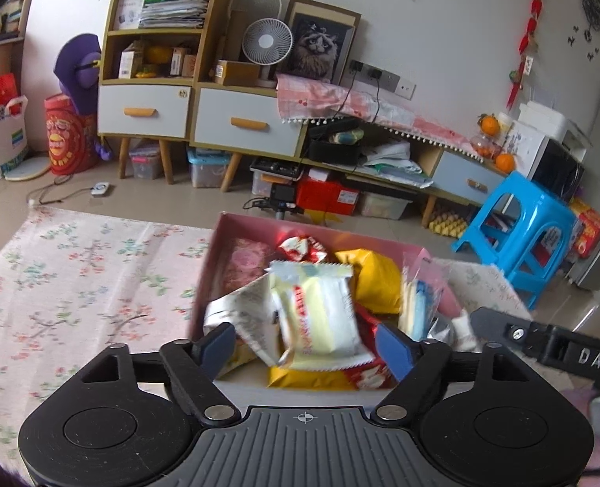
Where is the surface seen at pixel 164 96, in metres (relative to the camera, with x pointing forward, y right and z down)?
(0.809, -0.447, -0.490)

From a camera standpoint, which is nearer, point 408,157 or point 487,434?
point 487,434

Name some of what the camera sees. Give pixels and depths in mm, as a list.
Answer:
- yellow bag (375,276): 261 mm
- white printed packet (243,311): 189 mm

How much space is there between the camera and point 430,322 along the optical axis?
0.21 meters

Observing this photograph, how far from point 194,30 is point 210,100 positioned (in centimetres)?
25.5

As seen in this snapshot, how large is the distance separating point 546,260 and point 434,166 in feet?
2.57

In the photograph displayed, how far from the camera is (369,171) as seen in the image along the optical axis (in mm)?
1022

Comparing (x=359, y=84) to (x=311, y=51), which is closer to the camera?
(x=311, y=51)

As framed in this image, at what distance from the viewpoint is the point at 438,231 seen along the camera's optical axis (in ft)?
4.04

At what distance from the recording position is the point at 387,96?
1125 mm

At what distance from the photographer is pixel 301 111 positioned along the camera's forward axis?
0.89 m

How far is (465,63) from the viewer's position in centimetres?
100.8

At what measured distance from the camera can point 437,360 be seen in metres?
0.08

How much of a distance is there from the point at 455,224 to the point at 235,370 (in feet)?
4.49

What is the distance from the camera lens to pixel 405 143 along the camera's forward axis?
1.05 metres

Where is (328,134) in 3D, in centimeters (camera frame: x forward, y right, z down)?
(94.2, 9.4, -36.7)

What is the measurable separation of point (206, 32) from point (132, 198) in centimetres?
61.8
